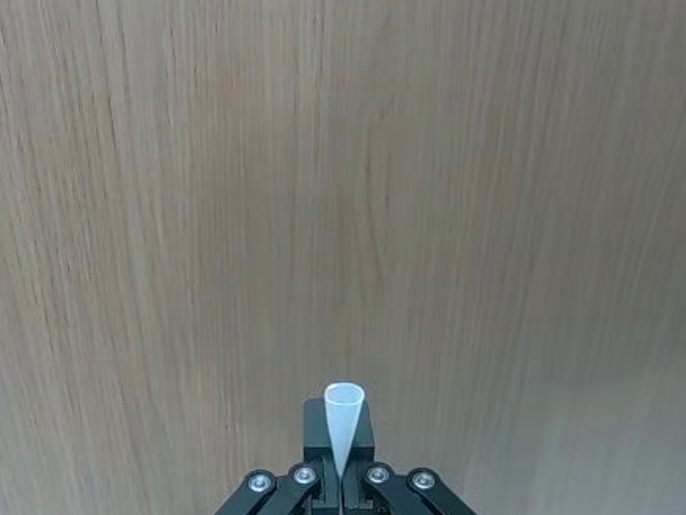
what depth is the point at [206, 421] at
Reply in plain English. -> The depth is 31.4 cm.
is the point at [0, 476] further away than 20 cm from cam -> yes
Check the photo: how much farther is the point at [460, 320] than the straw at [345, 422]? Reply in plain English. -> Depth difference is 19.0 cm.
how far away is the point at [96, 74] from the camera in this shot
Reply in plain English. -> It's about 23.3 cm away.
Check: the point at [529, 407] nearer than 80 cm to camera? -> yes
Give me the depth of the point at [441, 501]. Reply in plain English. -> I'd estimate 15.1 cm.
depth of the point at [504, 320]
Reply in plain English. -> I'd say 36.9 cm.
